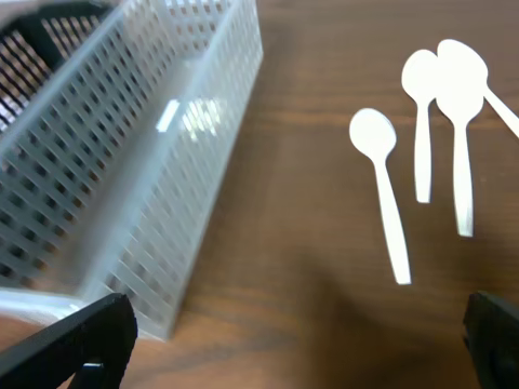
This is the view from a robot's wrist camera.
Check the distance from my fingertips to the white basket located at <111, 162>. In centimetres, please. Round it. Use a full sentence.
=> The white basket located at <111, 162> sits 28 cm from the gripper's fingertips.
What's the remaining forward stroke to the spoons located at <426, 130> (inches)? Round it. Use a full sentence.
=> Projected onto the approach axis, the distance from the fingertips to the spoons located at <426, 130> comes to 9 in.
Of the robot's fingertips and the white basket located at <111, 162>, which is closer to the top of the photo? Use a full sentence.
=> The white basket located at <111, 162> is nearer the top of the photo than the robot's fingertips.
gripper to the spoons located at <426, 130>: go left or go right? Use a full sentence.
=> For alignment with the spoons located at <426, 130>, the direction of travel is right.
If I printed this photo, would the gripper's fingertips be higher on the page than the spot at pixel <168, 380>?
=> Yes.
